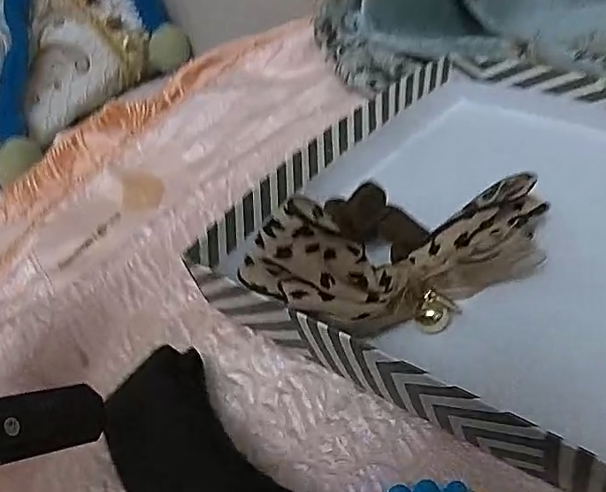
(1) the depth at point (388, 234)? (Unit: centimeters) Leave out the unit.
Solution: 24.3
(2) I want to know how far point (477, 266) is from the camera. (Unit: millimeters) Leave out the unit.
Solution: 217
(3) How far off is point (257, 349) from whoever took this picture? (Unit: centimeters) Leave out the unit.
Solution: 23.5
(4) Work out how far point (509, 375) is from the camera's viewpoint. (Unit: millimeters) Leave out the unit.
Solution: 185
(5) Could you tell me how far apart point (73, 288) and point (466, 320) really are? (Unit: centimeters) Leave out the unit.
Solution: 21.0
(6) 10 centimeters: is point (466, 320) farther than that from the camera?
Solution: Yes.
